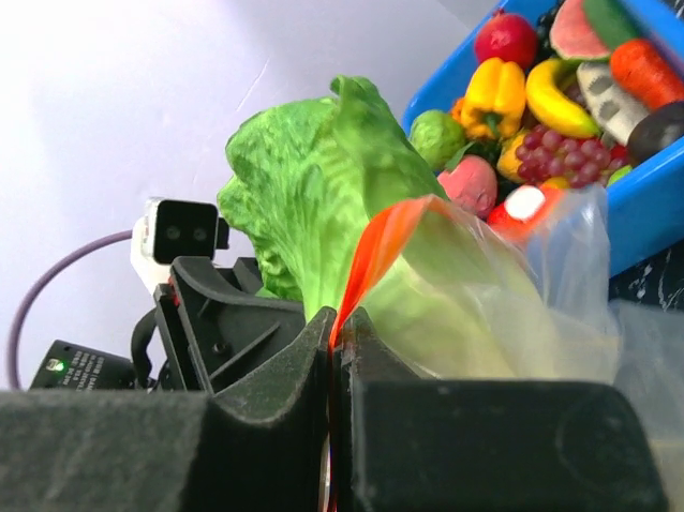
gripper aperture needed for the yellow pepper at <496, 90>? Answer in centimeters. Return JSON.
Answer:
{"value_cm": 6.8}
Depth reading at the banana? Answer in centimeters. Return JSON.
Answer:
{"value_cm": 48.3}
